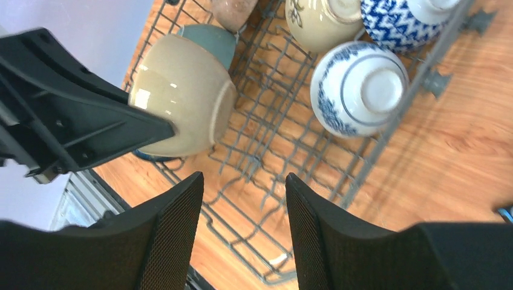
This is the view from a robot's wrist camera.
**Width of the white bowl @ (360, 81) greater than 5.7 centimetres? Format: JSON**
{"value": true}

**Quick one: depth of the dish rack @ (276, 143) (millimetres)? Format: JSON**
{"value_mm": 417}

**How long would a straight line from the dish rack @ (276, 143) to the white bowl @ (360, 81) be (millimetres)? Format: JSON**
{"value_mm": 178}

